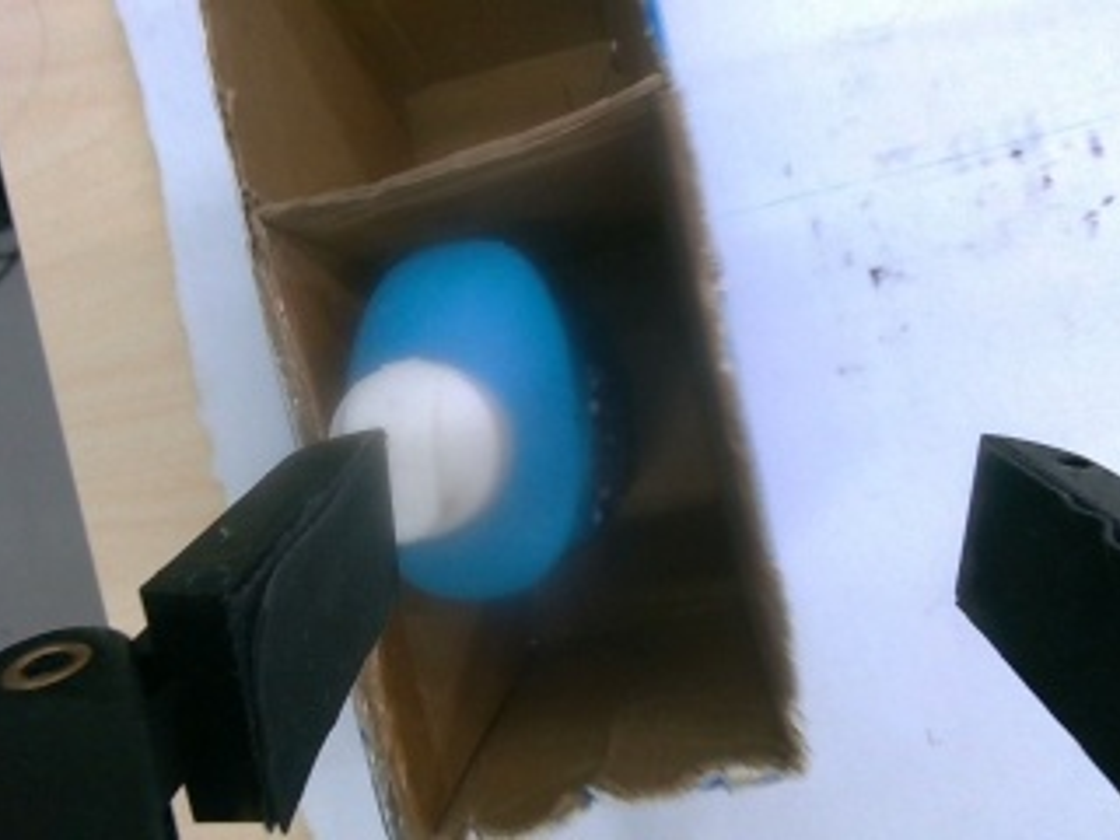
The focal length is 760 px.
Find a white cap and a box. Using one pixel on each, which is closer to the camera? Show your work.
White cap: at (418, 400), depth ≈ 13.4 cm
Box: at (439, 117), depth ≈ 33.0 cm
Compare the depths: 13.4 < 33.0
Answer: white cap
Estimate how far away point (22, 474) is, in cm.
107.3
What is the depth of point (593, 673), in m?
0.27
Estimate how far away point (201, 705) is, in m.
0.07
